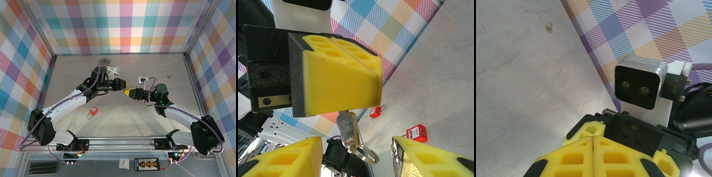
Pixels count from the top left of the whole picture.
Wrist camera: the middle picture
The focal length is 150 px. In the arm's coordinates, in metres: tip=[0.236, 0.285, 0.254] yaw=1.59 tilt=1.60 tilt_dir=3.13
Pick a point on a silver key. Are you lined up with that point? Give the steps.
Silver key: pixel (347, 125)
Spot straight below the gripper: (356, 143)
Gap right in the picture ≈ 0.007 m, after correcting for the viewing angle (in raw pixels, the point is left of the landing spot)
Gap up in the picture ≈ 0.003 m
Picture right, in the arm's axes = (cos(yaw), sin(yaw)) = (cos(1.59), sin(1.59)) = (-0.019, 1.000)
Picture up, in the arm's axes = (-sin(yaw), cos(yaw)) = (-1.000, -0.019)
Move = gap right * picture right + gap up * picture up = 0.007 * (-0.019, 1.000) + 0.003 * (-1.000, -0.019) = (-0.003, 0.007) m
Goal = tip + move = (0.236, 0.285) + (-0.003, 0.007) = (0.233, 0.292) m
Distance to move = sqrt((-0.003)^2 + 0.007^2) = 0.008 m
Lined up (within 0.02 m)? 0.008 < 0.02, so yes
